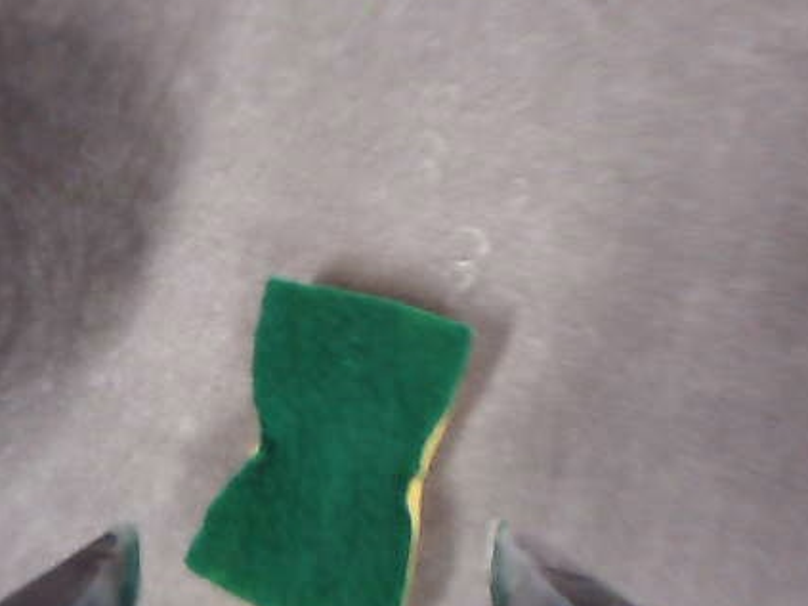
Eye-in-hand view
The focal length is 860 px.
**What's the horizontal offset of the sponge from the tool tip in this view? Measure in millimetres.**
Right 7 millimetres.

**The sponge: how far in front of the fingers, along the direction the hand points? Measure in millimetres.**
123 millimetres.

